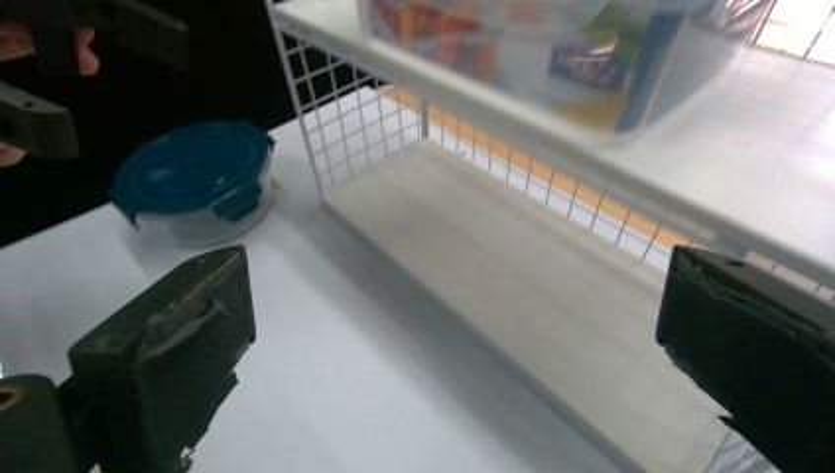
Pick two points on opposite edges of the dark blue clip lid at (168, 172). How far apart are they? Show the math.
Actual size ≈ 14.2 cm
Edges: (118, 175), (259, 169)
Size in pixels = √((259 − 118)² + (175 − 169)²) = 141 px
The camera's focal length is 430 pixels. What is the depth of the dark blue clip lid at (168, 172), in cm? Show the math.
Distance from the camera = focal length × actual size ÷ size in pixels = 430 × 14.2 ÷ 141 = 43.3 cm
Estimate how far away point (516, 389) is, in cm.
31.6
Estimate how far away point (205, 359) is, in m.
0.070
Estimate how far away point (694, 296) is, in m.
0.078
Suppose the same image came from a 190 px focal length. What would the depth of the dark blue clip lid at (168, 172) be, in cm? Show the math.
Distance from the camera = focal length × actual size ÷ size in pixels = 190 × 14.2 ÷ 141 = 19.1 cm
